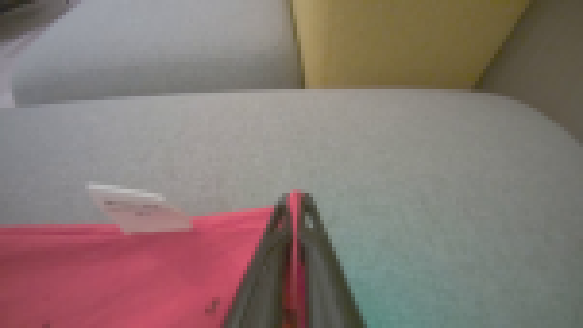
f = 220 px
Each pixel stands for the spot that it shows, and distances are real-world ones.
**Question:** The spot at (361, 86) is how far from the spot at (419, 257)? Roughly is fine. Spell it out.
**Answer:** Thirty-one centimetres.

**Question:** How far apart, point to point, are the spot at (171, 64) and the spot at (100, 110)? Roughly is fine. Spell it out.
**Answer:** Seventeen centimetres.

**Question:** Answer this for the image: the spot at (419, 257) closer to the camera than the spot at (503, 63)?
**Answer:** Yes.

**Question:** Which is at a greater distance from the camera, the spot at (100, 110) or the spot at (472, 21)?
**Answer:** The spot at (472, 21).

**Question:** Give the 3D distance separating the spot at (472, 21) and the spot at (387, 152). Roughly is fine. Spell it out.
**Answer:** Twenty-eight centimetres.

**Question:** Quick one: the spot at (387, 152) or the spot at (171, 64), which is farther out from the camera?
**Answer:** The spot at (171, 64).

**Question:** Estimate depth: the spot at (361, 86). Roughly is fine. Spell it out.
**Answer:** Thirty-seven centimetres.

